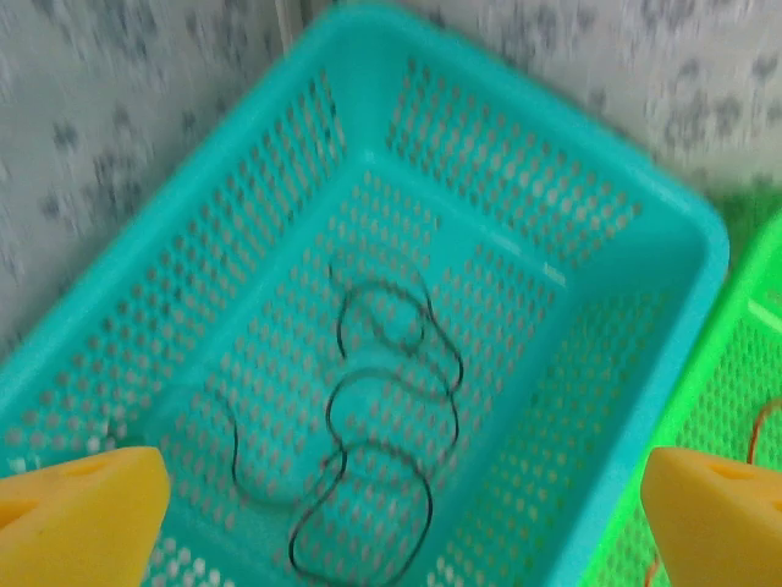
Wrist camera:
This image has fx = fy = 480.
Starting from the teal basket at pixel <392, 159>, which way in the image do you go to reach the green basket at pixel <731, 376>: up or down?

down

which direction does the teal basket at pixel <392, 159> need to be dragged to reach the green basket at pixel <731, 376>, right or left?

right

